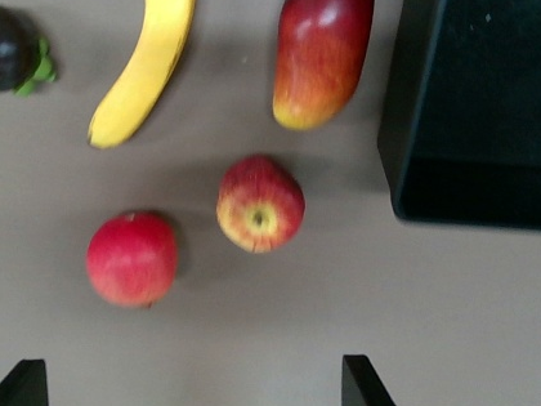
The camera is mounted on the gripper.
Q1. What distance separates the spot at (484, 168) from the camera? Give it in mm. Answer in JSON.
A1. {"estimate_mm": 421}

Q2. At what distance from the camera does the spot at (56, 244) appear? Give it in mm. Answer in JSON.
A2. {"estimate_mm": 458}

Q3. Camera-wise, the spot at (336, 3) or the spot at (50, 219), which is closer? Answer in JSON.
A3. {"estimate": "spot at (336, 3)"}

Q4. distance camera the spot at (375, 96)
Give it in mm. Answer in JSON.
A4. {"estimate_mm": 402}

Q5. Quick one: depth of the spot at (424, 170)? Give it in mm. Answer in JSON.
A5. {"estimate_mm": 404}

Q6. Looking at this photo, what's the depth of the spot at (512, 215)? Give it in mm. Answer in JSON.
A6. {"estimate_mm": 354}

